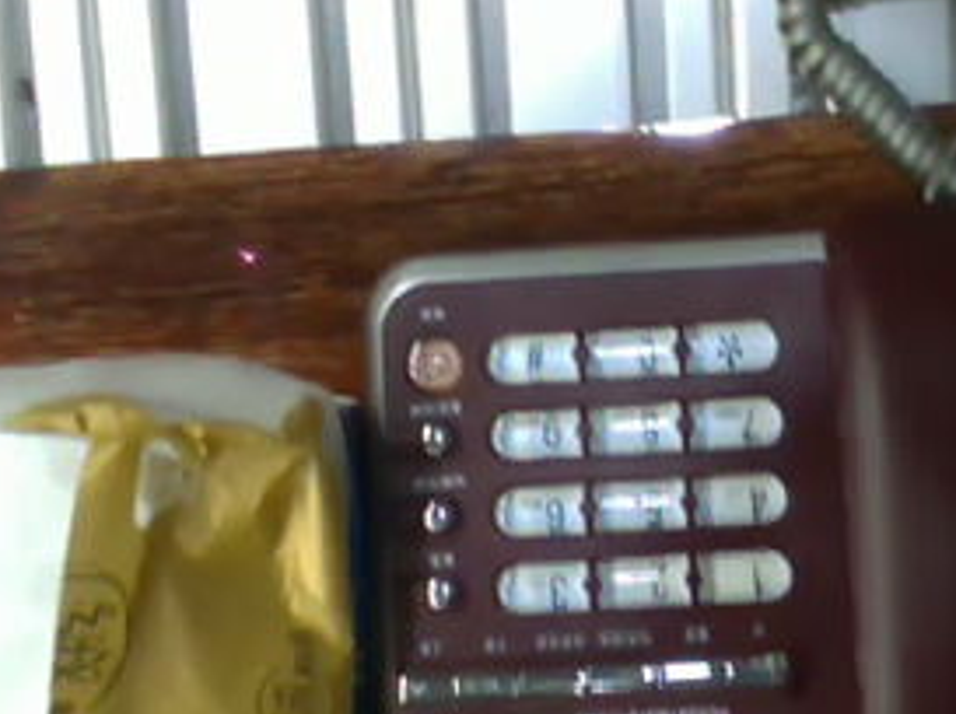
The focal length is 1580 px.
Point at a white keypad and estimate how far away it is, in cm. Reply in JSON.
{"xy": [733, 348], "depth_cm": 36.9}
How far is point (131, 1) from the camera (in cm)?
39.8
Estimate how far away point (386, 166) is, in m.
0.40
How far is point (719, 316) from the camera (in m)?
0.37
